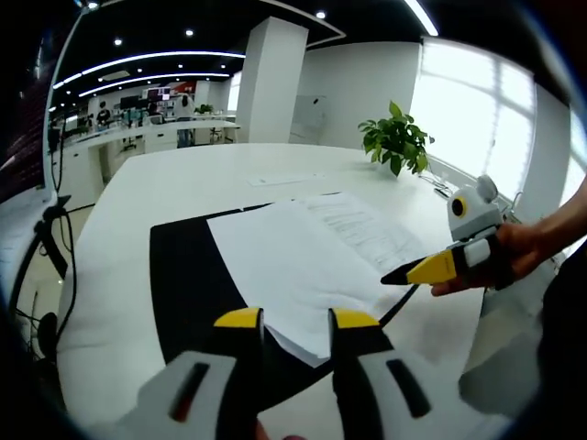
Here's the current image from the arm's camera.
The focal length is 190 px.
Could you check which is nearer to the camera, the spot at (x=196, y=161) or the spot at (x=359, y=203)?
the spot at (x=359, y=203)
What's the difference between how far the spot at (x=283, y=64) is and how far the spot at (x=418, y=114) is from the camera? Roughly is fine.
319 millimetres
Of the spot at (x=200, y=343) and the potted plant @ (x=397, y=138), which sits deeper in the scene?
the potted plant @ (x=397, y=138)
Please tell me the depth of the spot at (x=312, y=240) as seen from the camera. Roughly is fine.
316 millimetres
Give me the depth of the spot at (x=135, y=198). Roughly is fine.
350 millimetres
